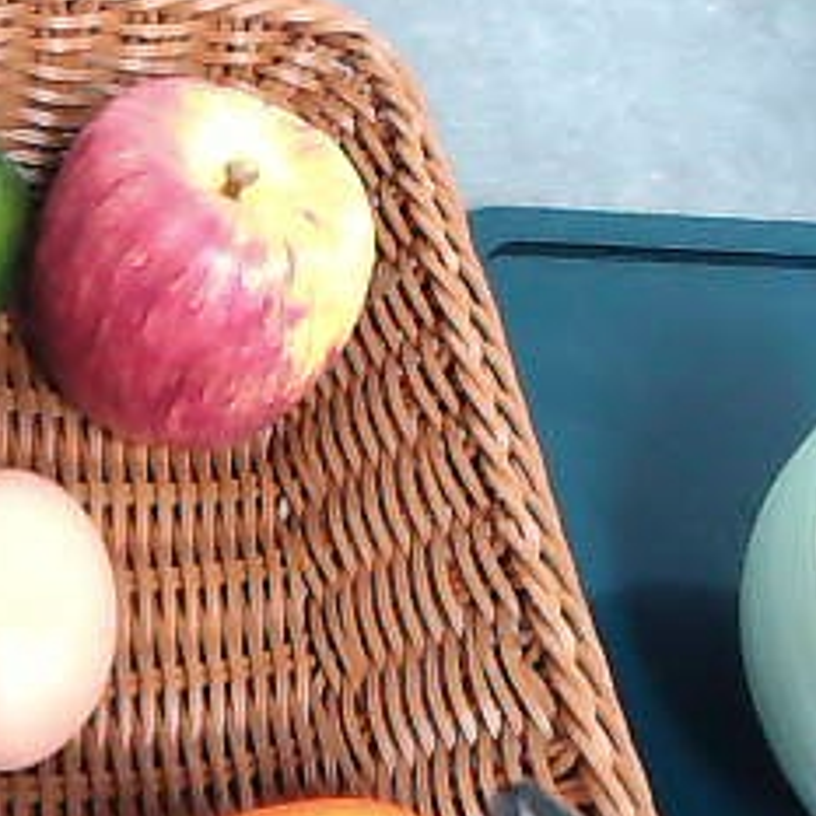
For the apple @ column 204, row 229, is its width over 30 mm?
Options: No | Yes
Yes
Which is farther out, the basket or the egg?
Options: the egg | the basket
the basket
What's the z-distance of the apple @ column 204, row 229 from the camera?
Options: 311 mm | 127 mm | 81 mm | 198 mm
311 mm
